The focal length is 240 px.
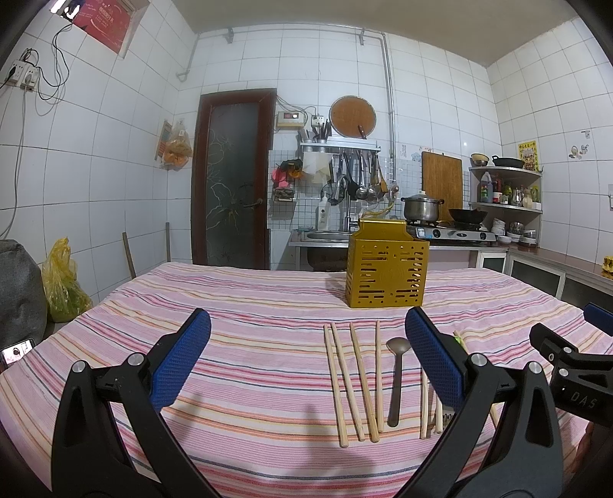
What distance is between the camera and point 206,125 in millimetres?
1620

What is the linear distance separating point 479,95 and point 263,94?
215.7cm

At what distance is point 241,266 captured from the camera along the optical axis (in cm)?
182.0

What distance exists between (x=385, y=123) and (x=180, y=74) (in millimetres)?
1829

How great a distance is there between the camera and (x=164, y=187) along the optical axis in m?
1.639

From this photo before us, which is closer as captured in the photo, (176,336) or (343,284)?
(176,336)

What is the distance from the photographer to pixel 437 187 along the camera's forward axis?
5.564 feet

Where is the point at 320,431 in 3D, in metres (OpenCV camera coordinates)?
(0.012, 0.160, 0.155)

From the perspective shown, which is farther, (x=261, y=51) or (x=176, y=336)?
(x=261, y=51)

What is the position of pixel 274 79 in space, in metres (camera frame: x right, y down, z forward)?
(-0.257, -1.328, 1.560)

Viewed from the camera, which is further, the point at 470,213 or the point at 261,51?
the point at 261,51

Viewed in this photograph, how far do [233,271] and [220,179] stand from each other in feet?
4.401

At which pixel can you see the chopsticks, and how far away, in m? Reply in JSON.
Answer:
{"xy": [347, 377], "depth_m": 0.226}

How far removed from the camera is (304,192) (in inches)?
66.97

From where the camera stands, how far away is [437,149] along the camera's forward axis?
1.675 m

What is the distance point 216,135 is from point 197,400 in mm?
1889

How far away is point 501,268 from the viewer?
124.6cm

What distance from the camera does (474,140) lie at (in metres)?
1.663
